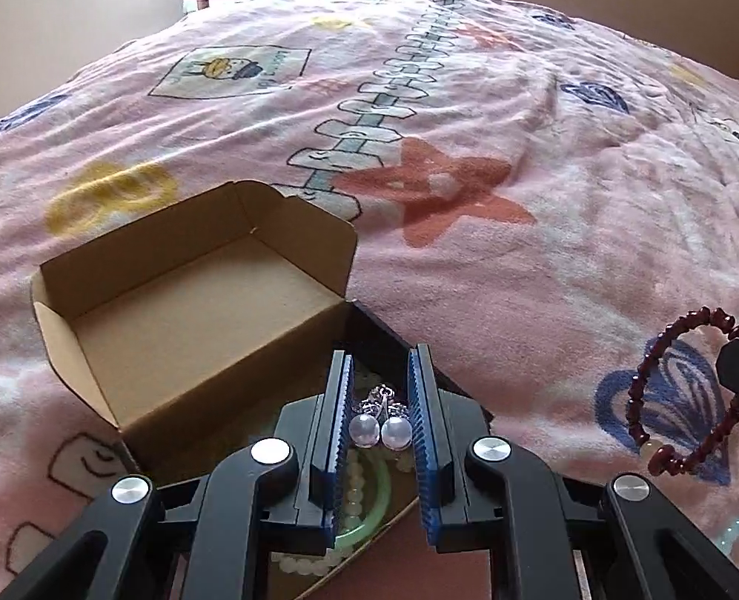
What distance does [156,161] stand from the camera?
0.368m

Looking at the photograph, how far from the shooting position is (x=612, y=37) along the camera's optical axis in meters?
0.946

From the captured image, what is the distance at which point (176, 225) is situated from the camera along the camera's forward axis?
10.77 inches

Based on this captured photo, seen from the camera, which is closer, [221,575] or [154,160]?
[221,575]

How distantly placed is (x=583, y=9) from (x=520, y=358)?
1.820 meters

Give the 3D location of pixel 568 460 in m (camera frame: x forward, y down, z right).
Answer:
(0.231, 0.093, 0.112)

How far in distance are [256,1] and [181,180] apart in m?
0.680

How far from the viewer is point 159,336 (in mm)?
230

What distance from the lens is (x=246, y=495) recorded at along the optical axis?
6.8cm

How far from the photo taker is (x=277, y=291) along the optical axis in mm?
259

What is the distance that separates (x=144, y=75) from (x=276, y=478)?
616 millimetres

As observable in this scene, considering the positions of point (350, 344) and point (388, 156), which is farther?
point (388, 156)

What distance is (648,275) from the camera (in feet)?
1.081

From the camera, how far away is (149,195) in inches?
13.41

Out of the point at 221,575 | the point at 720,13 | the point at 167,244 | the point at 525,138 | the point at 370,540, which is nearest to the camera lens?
the point at 221,575

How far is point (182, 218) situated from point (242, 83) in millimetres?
326

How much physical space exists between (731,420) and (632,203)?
342mm

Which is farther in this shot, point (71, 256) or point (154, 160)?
point (154, 160)

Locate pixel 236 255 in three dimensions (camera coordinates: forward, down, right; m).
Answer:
(0.283, -0.027, -0.085)

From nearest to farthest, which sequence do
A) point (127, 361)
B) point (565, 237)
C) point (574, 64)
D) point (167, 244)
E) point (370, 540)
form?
point (370, 540), point (127, 361), point (167, 244), point (565, 237), point (574, 64)

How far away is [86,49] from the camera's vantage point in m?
1.250

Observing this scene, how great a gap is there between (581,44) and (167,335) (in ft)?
3.410

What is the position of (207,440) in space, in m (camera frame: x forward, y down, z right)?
(0.219, 0.074, -0.083)
